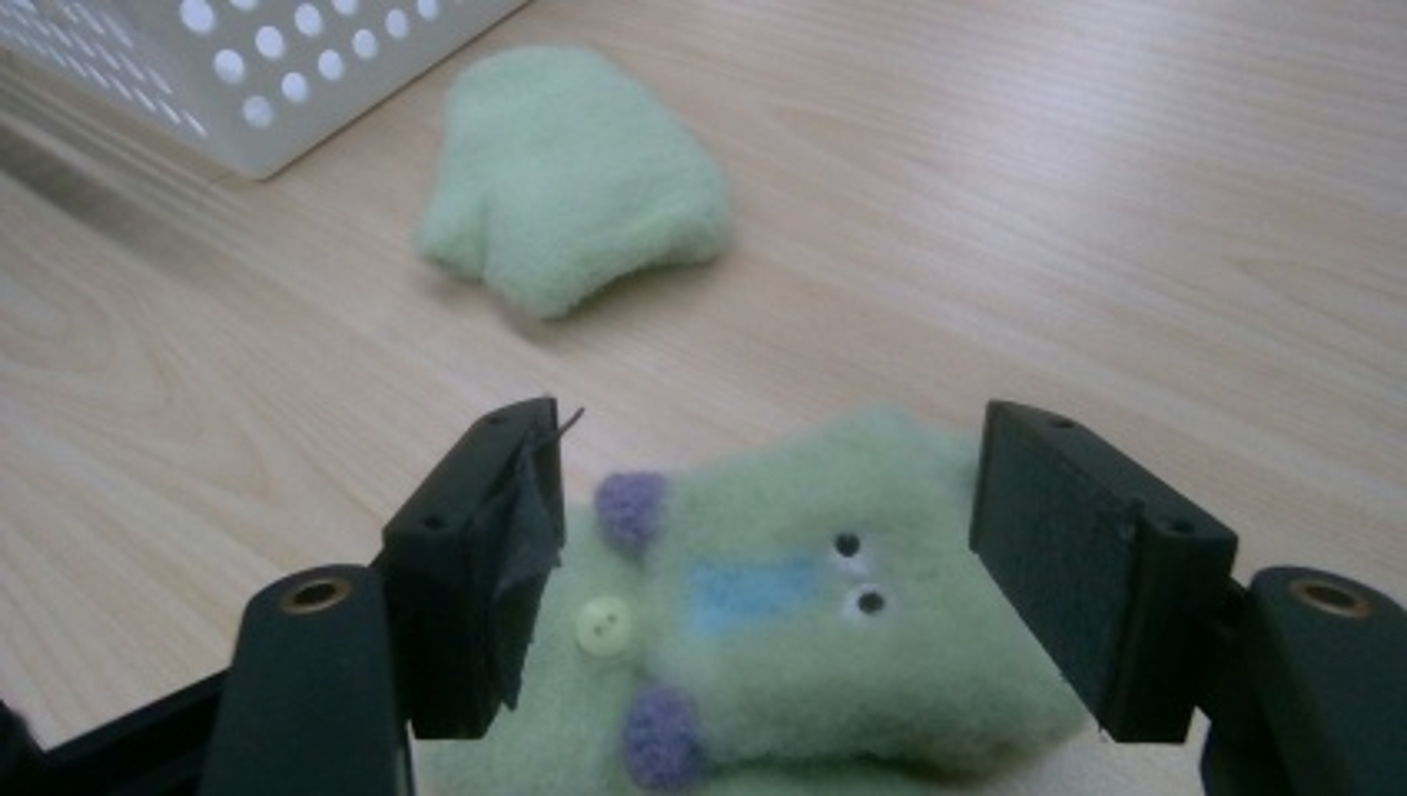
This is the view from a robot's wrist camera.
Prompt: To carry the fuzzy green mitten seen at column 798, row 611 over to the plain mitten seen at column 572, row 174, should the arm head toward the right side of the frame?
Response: No

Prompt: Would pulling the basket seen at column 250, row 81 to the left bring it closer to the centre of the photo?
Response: No

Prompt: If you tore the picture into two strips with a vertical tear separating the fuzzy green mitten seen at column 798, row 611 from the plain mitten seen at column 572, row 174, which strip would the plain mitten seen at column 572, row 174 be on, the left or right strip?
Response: Left

